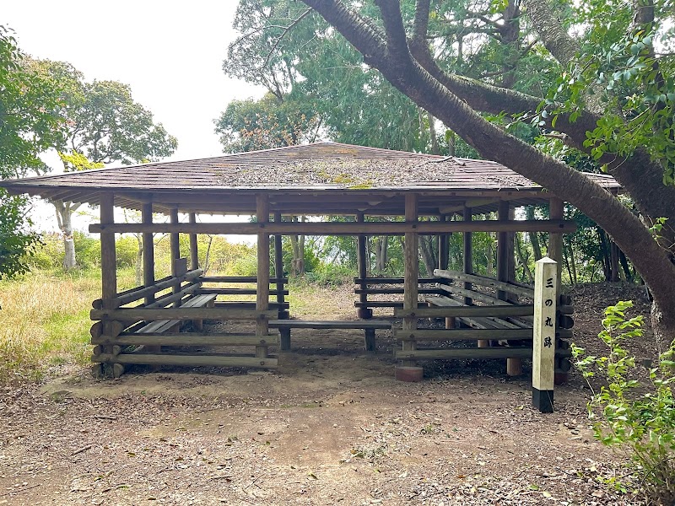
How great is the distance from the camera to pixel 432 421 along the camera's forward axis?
16.2 ft

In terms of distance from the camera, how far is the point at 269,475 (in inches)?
151

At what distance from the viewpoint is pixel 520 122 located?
371 centimetres

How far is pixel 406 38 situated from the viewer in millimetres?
3475

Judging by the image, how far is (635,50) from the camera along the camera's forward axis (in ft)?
8.78

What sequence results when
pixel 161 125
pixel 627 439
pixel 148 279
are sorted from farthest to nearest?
pixel 161 125 > pixel 148 279 > pixel 627 439

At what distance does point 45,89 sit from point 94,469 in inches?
199

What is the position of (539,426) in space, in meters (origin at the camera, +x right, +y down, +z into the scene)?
(2.08, 1.79, 4.75)

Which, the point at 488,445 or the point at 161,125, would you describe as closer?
the point at 488,445

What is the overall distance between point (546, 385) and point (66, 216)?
21164 millimetres

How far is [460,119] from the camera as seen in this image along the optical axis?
12.0 ft

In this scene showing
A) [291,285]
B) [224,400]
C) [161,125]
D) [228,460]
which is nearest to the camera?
[228,460]

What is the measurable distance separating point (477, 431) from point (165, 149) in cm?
2221

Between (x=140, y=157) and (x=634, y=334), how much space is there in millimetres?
23251

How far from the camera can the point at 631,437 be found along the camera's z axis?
8.93 feet

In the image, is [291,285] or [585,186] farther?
[291,285]

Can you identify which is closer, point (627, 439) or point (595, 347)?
point (627, 439)

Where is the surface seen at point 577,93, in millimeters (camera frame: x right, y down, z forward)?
(1616, -1076, 3104)

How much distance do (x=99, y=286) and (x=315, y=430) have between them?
13089mm

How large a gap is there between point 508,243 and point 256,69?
47.9 ft

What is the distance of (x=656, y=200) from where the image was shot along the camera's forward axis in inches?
163

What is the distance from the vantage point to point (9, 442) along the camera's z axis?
454 cm

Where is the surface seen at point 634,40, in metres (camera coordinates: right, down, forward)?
(1.70, -1.22, 2.64)
